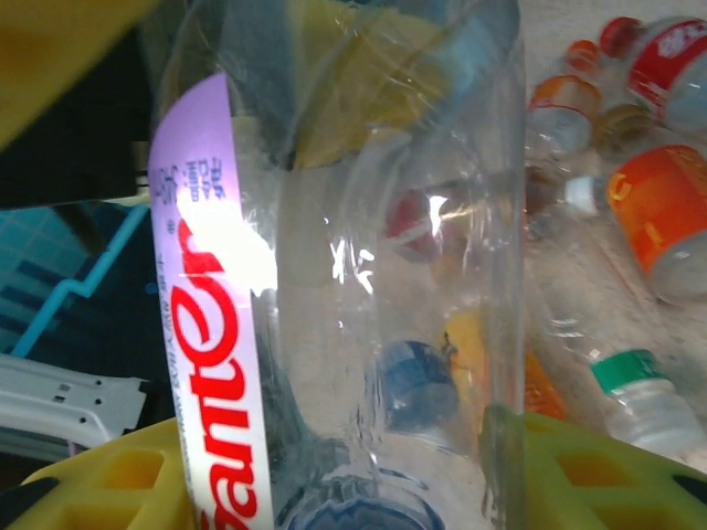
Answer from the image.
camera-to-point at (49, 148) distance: 10.1 centimetres
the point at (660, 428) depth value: 21.1 centimetres
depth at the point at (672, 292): 25.4 centimetres
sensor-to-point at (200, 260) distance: 5.3 centimetres
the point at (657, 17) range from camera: 39.3 centimetres
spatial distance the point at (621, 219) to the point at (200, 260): 29.4 centimetres
